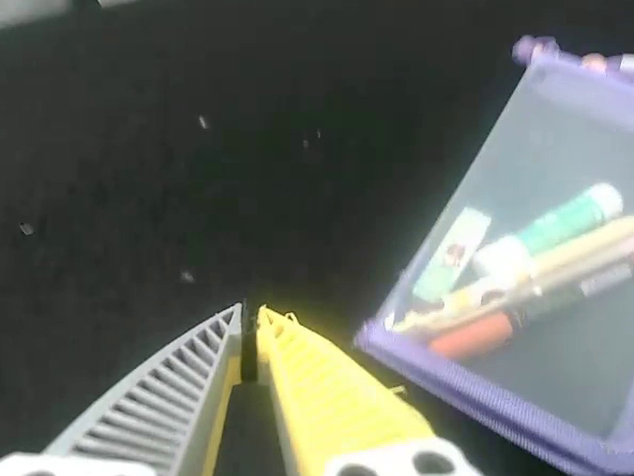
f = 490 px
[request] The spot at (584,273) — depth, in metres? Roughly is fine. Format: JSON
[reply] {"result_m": 0.25}
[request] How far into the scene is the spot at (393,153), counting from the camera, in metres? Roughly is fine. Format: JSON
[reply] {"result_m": 0.31}
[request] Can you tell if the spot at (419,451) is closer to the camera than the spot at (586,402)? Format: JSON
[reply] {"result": true}
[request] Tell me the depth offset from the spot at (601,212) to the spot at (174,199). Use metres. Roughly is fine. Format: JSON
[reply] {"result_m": 0.05}
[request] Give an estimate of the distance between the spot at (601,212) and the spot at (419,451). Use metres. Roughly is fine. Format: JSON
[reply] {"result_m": 0.24}
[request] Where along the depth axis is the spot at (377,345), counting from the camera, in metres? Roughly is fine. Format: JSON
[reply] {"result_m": 0.24}
